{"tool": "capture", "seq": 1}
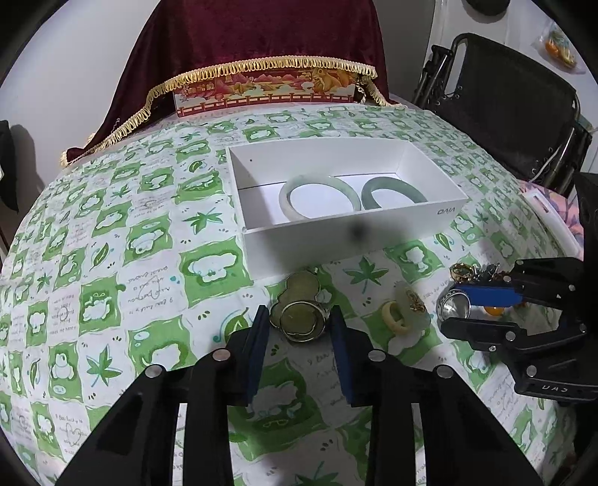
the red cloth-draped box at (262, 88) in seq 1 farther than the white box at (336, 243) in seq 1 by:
23.3cm.
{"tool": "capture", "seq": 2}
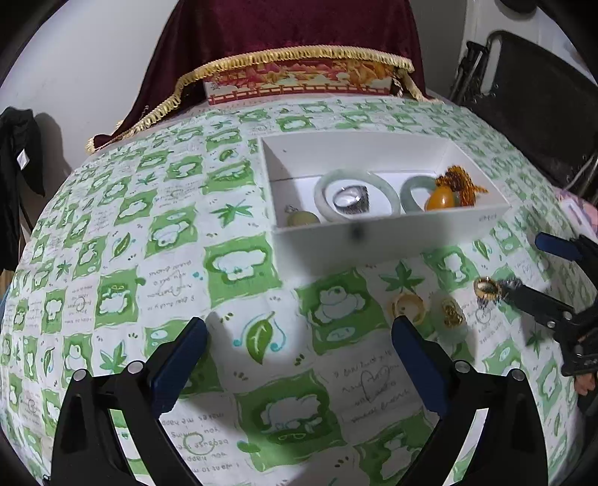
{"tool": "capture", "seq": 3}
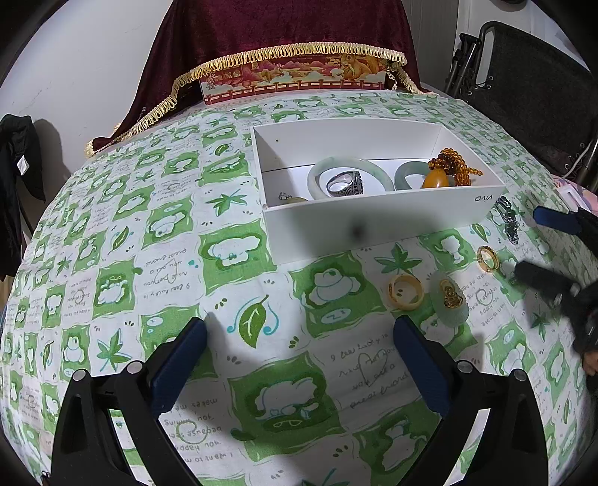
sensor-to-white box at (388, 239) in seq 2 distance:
12.2cm.
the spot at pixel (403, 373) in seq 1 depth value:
6.4cm.
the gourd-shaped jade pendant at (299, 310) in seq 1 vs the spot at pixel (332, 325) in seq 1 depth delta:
2.2cm.
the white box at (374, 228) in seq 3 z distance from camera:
12.7cm.
